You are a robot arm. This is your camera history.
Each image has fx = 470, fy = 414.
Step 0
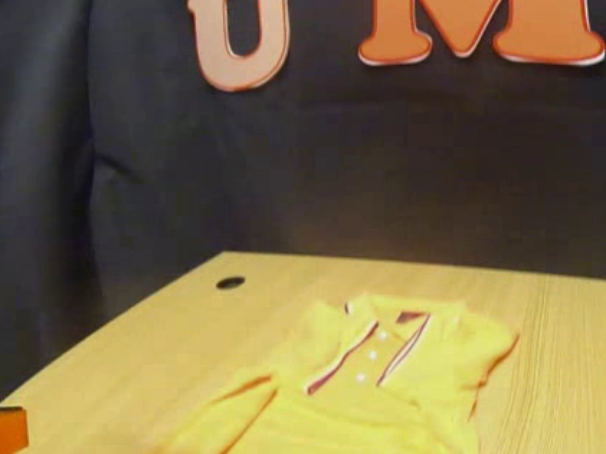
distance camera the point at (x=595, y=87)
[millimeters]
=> 514
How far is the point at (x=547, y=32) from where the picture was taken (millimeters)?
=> 520
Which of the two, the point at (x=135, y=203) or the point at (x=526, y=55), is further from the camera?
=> point at (x=135, y=203)
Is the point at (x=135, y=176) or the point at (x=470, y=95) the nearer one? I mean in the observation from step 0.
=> point at (x=470, y=95)
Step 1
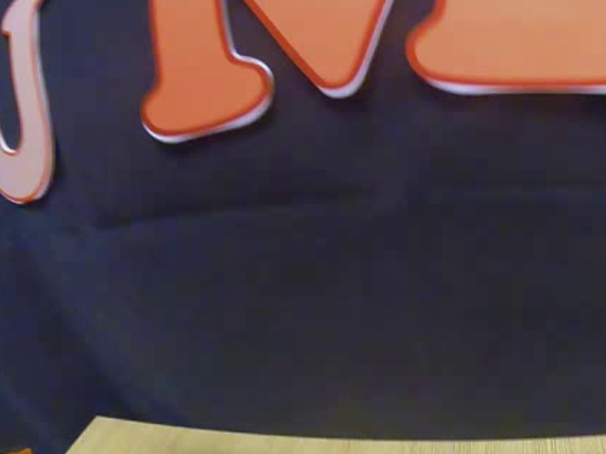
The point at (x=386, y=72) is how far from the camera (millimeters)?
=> 269
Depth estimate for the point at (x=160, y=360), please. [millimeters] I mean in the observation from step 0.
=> 586
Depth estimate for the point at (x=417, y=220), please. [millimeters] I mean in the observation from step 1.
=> 308
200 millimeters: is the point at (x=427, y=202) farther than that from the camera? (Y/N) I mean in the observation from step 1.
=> Y
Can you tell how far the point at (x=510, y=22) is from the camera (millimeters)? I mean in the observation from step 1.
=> 225
